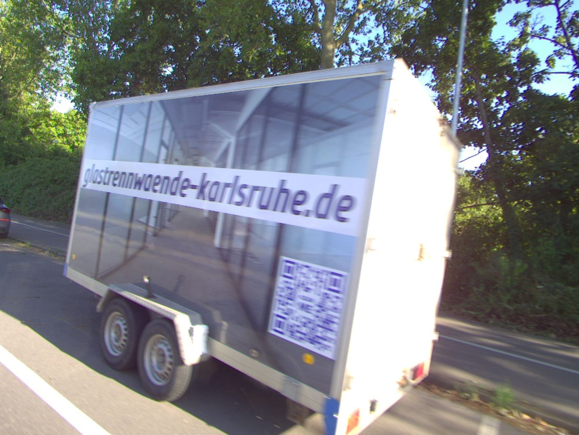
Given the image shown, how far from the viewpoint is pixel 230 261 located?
2.79m

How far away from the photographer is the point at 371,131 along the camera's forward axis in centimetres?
222

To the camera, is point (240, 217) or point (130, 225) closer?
point (240, 217)

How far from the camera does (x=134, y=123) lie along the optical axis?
154 inches

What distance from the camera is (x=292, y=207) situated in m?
2.52

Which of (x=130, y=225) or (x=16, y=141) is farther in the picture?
(x=16, y=141)

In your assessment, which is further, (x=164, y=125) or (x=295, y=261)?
(x=164, y=125)

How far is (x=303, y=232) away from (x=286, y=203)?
250mm

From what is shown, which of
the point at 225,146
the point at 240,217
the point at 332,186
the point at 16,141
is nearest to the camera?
the point at 332,186

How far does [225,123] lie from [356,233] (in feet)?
4.83

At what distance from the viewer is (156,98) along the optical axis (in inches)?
144

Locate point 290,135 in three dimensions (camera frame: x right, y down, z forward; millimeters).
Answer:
(5, -564, 2584)

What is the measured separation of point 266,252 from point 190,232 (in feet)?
2.95

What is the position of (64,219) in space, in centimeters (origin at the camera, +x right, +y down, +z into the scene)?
(-1061, 9, 1700)

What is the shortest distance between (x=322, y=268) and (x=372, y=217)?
1.48 ft

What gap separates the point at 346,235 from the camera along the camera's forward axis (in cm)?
226

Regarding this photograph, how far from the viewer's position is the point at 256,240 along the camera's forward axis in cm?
267

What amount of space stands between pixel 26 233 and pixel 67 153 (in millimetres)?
16553

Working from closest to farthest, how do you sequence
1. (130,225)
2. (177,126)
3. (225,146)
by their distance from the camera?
(225,146)
(177,126)
(130,225)

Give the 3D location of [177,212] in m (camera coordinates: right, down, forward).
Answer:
(-1.01, -0.04, 3.25)

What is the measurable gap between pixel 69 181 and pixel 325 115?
20328 millimetres

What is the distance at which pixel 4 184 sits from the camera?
21.2m

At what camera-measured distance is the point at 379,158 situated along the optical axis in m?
2.16
